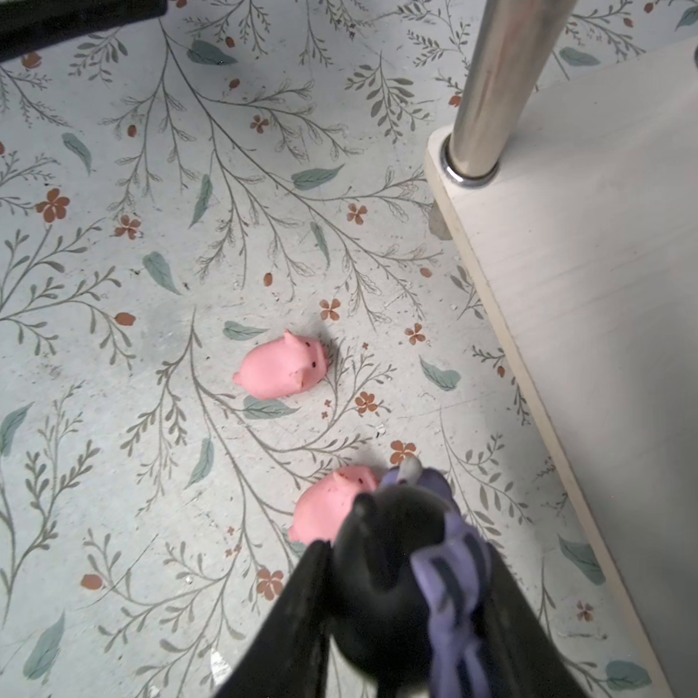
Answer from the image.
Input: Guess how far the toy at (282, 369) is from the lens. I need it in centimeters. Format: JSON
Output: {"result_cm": 20.9}
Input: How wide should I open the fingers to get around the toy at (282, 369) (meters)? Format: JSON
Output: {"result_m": 0.030}
